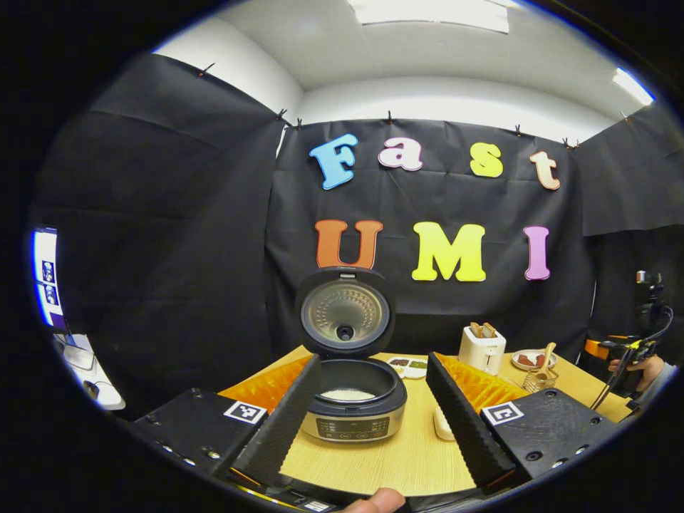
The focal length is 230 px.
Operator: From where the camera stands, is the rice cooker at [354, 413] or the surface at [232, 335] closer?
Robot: the rice cooker at [354, 413]
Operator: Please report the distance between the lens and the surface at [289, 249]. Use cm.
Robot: about 109.4 centimeters
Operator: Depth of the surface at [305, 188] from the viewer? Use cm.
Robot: about 113.9 centimeters
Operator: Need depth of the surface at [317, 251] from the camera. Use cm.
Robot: about 108.0 centimeters
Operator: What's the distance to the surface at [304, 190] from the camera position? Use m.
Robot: about 1.137 meters
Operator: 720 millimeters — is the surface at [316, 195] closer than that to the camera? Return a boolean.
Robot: false
